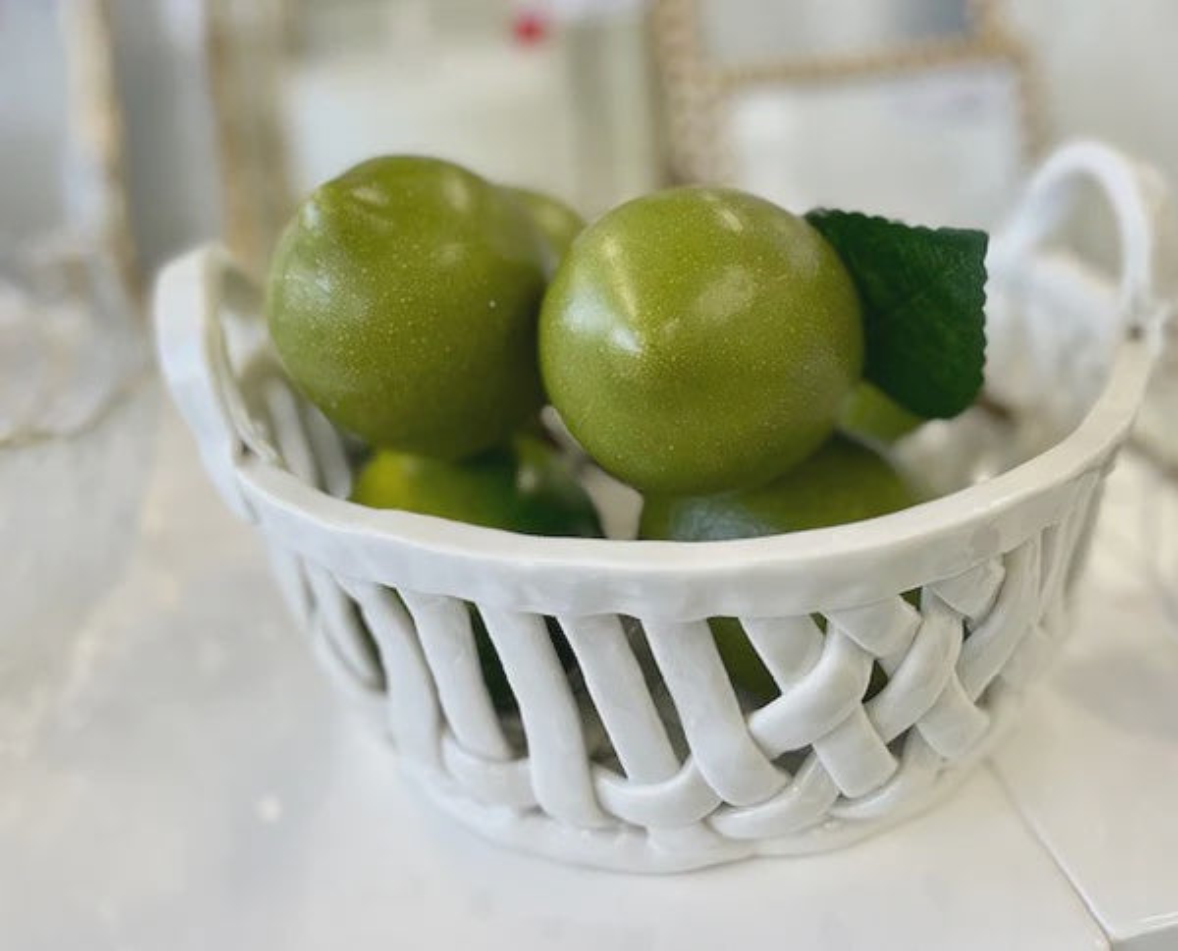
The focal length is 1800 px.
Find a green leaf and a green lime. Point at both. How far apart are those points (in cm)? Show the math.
Green leaf: at (915, 307), depth ≈ 37.7 cm
Green lime: at (701, 340), depth ≈ 34.7 cm
Gap in the image plane ≈ 4.8 cm
Depth gap = 37.7 - 34.7 = 3.0 cm
Distance = √(gap in the image plane² + depth gap²) = √(4.8² + 3.0²) = 5.7 cm
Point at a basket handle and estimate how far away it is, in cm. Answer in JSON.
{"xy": [207, 362], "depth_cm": 38.0}
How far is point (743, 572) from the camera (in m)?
0.330
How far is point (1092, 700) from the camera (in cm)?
43.8
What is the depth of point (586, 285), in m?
0.355
